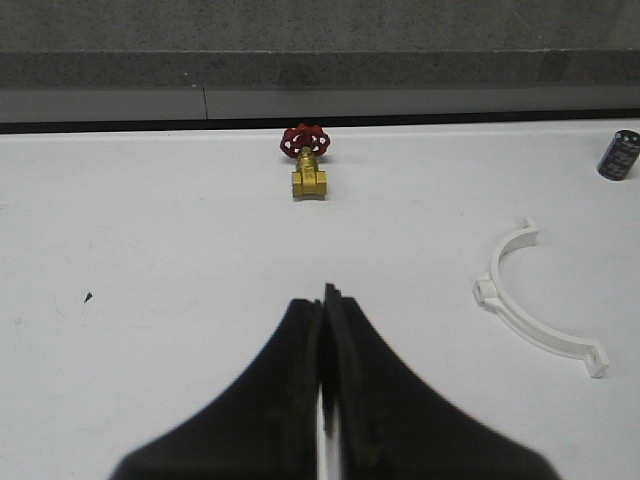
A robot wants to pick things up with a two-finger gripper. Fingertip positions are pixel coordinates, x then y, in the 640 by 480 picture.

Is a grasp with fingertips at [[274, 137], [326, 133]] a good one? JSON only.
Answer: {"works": false, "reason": "misses"}

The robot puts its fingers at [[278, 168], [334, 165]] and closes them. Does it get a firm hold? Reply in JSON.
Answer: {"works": true}

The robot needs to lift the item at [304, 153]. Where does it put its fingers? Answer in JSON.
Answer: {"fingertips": [[286, 165], [328, 168]]}

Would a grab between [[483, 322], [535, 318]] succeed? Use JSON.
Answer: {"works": true}

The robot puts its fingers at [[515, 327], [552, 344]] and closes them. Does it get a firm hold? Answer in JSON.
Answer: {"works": false, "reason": "too_narrow"}

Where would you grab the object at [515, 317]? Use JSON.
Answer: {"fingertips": [[462, 292], [510, 290]]}

